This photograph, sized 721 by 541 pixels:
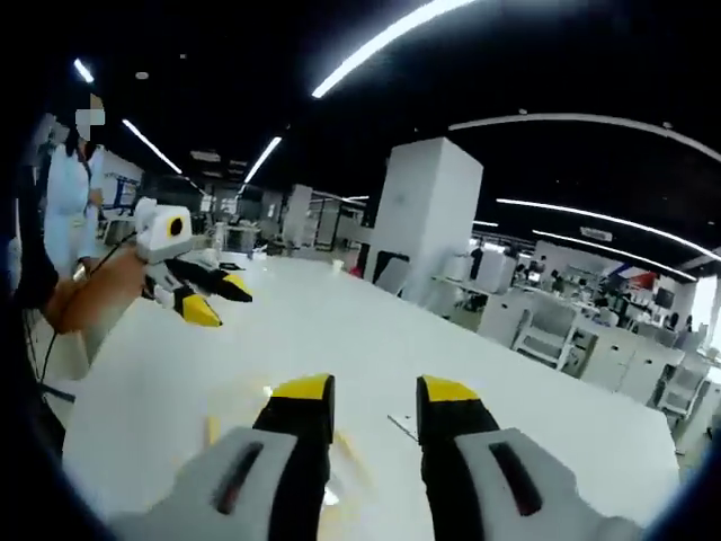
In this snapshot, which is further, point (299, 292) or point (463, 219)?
point (463, 219)

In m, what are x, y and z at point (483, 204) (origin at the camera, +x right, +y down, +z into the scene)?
(2.736, -1.757, 5.284)

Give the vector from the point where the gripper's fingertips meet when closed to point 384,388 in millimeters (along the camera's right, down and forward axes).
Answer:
(11, 176, 321)

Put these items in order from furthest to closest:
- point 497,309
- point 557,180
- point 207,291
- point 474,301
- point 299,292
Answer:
point 474,301
point 557,180
point 497,309
point 299,292
point 207,291

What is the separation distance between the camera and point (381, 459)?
0.263 m

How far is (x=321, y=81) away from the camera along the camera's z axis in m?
1.985

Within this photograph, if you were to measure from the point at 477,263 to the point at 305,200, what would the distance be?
4.769 m

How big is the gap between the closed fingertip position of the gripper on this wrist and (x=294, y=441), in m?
0.079

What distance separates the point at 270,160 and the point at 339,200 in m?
2.195

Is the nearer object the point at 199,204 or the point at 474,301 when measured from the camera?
the point at 474,301

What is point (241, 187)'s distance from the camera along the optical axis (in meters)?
5.659

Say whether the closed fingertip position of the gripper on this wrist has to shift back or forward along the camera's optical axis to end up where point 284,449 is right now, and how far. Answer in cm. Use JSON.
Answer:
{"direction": "back", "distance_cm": 7.5}

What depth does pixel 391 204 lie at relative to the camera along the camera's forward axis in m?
3.506

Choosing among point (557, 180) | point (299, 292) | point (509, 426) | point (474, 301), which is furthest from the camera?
point (474, 301)

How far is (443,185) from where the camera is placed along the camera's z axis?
291.1 cm

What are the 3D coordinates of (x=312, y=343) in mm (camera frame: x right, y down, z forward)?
(-157, 175, 581)

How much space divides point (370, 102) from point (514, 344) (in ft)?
10.692

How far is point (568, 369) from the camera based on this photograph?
5.348 ft

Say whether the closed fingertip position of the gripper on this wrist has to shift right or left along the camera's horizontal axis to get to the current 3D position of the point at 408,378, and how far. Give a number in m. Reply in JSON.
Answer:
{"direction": "right", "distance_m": 0.068}

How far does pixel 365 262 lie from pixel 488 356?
129.55 inches

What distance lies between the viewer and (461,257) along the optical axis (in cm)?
259.9

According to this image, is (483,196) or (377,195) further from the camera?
(483,196)

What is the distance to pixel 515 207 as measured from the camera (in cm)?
476.8

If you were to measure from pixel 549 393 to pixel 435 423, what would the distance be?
65.1cm

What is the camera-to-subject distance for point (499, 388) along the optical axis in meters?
0.489

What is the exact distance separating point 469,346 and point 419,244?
232.5cm

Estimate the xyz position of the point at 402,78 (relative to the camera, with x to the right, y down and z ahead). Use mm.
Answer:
(318, -2157, 1928)
